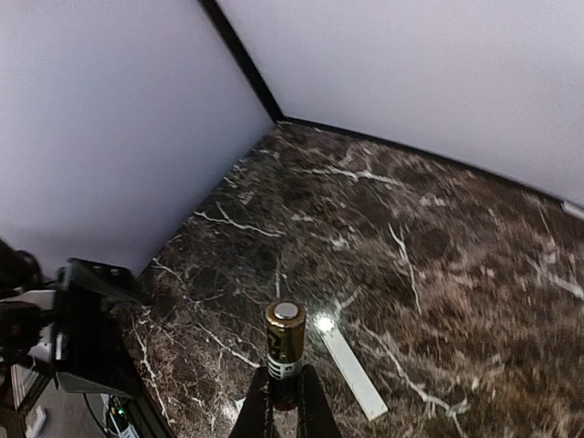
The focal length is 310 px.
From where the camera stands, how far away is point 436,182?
1.723ft

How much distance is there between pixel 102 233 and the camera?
0.673 meters

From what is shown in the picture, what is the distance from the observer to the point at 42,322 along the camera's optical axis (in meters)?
0.198

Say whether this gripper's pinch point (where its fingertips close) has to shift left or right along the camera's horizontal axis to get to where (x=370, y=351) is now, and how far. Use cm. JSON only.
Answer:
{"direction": "right", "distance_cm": 12.6}

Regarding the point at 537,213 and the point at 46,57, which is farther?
the point at 46,57

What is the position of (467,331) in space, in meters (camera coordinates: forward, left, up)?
(0.364, -0.256, -0.155)

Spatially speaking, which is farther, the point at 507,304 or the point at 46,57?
the point at 46,57

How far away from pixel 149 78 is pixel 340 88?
17.19 inches

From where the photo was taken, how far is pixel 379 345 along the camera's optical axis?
0.412m

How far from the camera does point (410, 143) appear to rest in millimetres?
611

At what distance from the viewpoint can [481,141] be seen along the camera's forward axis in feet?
1.527

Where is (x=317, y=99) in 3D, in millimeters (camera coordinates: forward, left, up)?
(724, -82, 292)

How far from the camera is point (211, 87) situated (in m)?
0.746

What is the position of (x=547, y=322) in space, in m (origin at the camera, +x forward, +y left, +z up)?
(0.312, -0.367, -0.143)

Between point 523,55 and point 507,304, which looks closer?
point 523,55

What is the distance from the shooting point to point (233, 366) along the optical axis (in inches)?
19.16

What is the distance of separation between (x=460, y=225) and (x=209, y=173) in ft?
2.051

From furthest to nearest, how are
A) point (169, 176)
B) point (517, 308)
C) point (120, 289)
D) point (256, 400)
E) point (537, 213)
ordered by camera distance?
1. point (169, 176)
2. point (537, 213)
3. point (517, 308)
4. point (120, 289)
5. point (256, 400)

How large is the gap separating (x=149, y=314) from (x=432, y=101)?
28.33 inches

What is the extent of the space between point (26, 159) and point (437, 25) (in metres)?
0.794

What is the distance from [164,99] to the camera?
2.213 feet

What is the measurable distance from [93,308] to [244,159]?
624 millimetres

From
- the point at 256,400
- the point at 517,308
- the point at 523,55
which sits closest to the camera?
the point at 256,400

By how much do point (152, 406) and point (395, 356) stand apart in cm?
45.2

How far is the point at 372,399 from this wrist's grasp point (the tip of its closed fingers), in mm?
357

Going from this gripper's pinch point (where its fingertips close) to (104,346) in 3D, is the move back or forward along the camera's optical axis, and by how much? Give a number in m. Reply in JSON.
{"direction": "forward", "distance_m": 0.163}

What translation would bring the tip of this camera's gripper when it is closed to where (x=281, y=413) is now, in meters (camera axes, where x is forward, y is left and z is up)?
(0.313, 0.003, -0.238)
